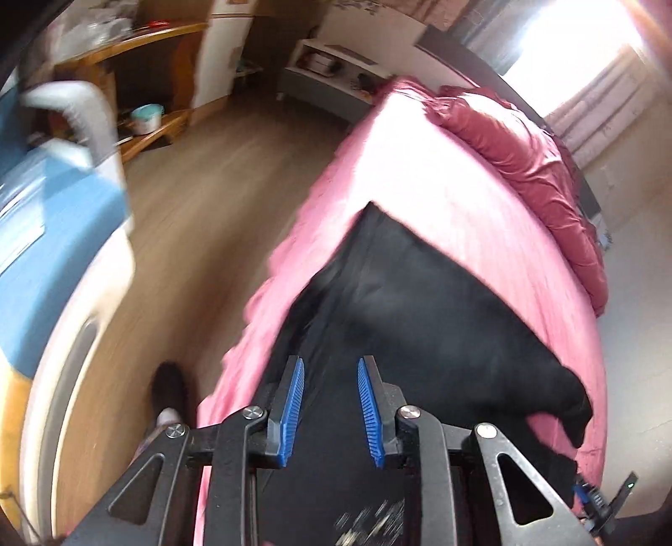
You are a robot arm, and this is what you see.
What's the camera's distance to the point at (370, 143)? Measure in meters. ~0.443 m
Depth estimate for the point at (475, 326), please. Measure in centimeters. ~27.0 cm
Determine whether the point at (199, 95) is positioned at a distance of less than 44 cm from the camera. no
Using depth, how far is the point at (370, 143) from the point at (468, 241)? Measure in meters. ~0.263 m
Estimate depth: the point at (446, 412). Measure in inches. ~9.0 in
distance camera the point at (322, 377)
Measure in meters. ~0.206 m
